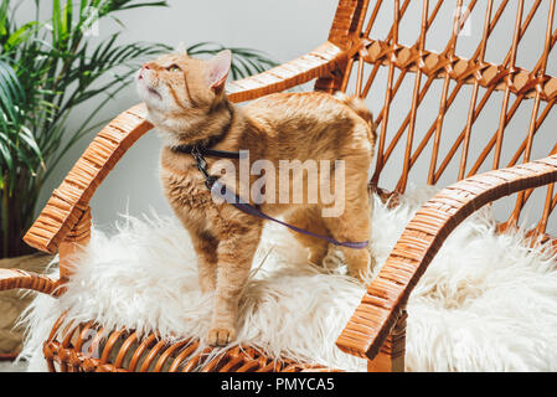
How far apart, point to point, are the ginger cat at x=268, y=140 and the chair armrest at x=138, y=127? Estimated: 0.21m.
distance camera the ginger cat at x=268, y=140 Around 1.21m.
